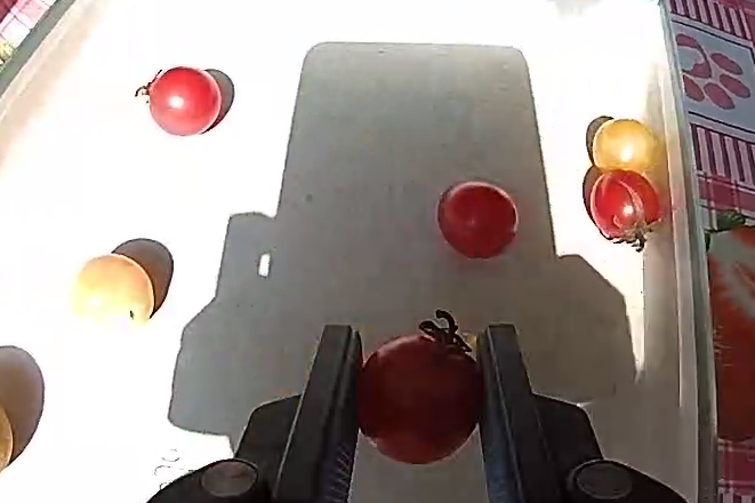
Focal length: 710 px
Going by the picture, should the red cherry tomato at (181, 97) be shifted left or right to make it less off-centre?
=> Right
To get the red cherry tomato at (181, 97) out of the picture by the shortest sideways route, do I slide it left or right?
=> Left
